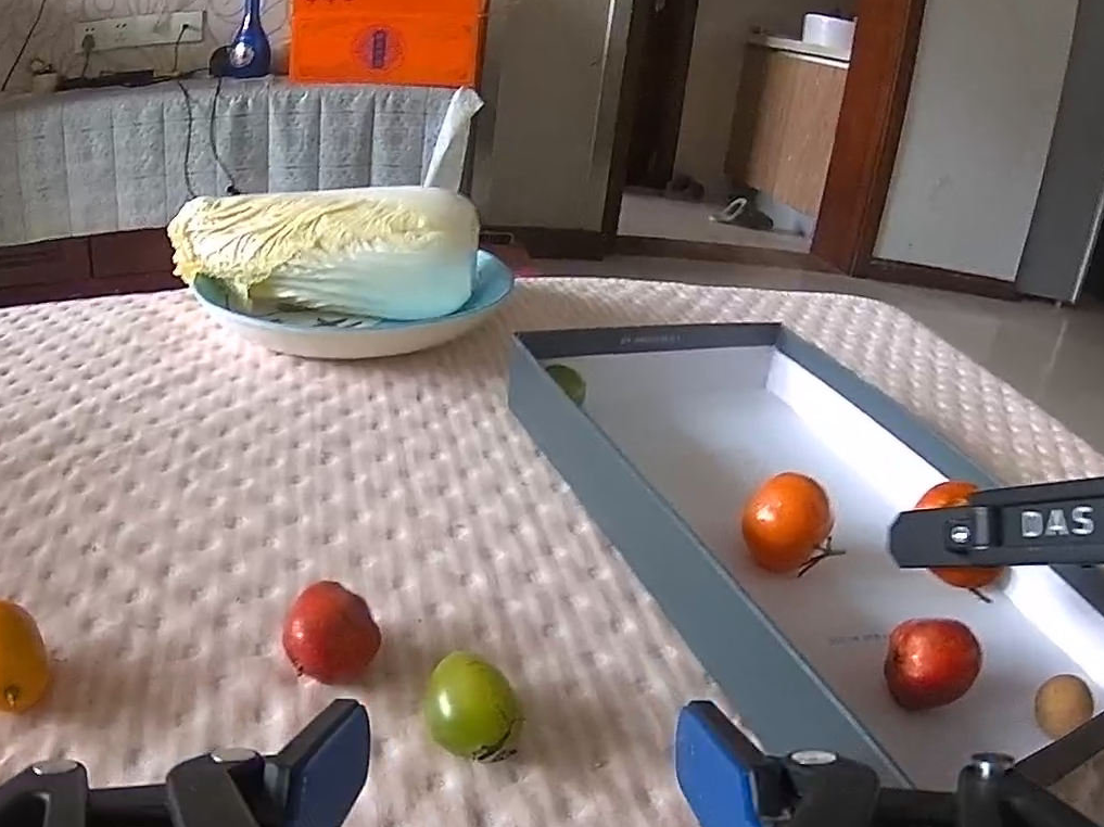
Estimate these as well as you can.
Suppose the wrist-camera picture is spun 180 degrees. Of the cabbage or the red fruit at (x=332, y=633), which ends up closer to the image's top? The red fruit.
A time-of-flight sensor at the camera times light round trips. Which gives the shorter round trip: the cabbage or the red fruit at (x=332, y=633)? The red fruit.
